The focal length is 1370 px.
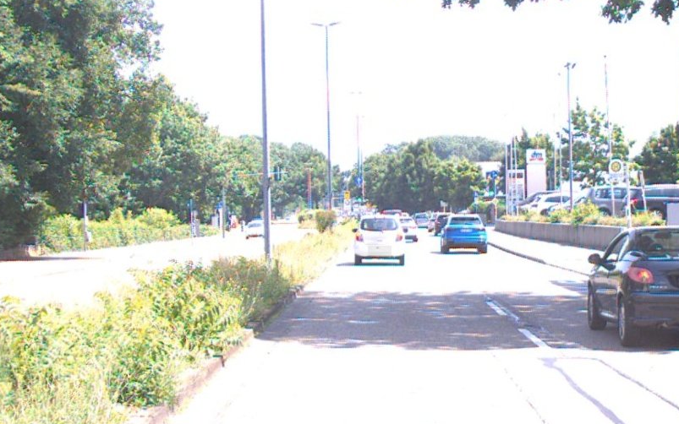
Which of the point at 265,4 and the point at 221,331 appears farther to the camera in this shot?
the point at 265,4

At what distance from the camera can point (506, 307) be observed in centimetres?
2259

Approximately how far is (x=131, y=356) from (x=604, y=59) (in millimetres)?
45509

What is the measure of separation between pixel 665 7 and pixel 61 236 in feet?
166

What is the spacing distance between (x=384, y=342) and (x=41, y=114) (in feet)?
125

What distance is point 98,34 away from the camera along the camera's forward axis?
196 ft

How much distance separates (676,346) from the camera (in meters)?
15.7

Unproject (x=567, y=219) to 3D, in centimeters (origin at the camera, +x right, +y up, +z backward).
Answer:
(1083, -32, -6435)

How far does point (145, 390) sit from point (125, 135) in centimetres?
5032

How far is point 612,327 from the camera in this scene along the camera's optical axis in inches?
694

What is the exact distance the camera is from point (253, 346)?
52.0 feet

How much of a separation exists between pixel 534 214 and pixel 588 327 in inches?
2354

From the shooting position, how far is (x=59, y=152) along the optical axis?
2103 inches

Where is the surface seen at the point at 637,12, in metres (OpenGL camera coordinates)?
(5.90, 3.78, -26.78)

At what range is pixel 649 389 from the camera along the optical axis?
1204cm

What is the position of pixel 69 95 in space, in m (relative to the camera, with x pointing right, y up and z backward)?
(-10.20, 4.20, -52.54)

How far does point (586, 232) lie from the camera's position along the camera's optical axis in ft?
186

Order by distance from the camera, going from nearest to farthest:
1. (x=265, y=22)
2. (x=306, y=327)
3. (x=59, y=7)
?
(x=306, y=327) < (x=265, y=22) < (x=59, y=7)

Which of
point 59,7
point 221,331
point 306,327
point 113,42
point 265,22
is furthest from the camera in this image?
point 113,42

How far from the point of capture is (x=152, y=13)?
60284 millimetres

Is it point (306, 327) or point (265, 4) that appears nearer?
point (306, 327)

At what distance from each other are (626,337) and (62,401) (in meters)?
10.4
